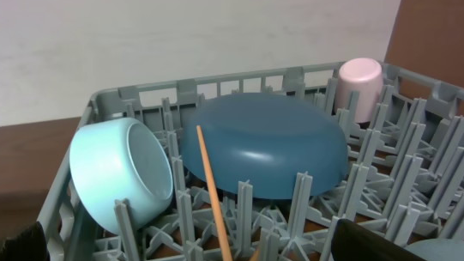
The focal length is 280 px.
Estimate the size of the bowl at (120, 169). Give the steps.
True size ≈ 10.5 cm
Edges: (104, 122), (139, 228)
Size in pixels = sqrt((139 - 104)^2 + (228 - 122)^2) = 112 px
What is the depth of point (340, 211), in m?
0.275
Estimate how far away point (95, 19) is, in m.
0.519
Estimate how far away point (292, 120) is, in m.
0.302
